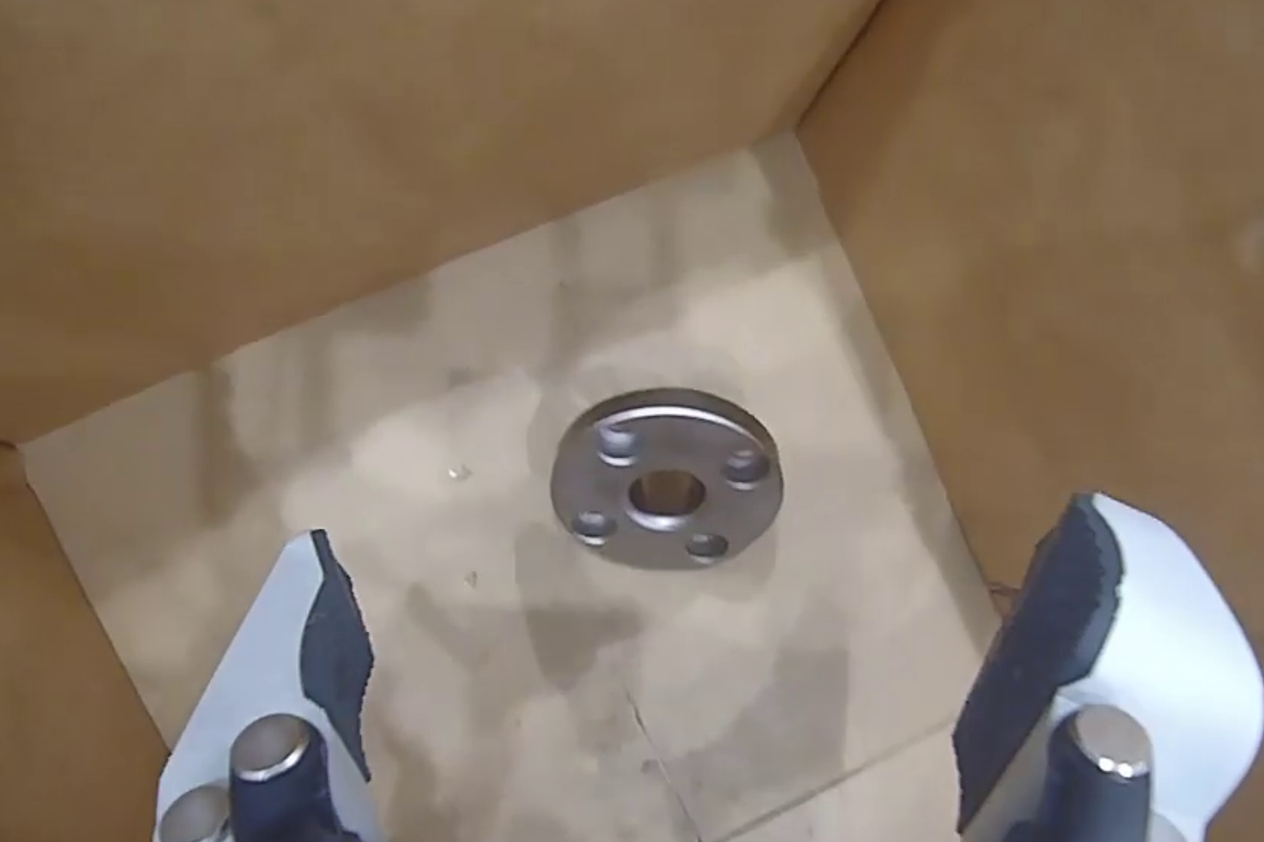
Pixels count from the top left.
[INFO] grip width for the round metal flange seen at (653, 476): 2.1 inches
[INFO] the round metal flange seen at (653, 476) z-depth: 7.1 inches
